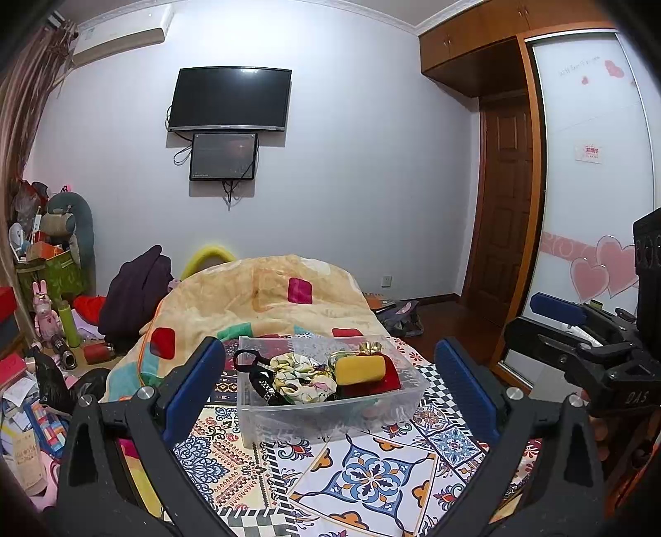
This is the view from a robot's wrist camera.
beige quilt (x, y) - 264,289
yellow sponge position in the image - 360,369
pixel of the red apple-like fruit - Not in the image.
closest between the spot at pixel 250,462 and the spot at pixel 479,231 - The spot at pixel 250,462.
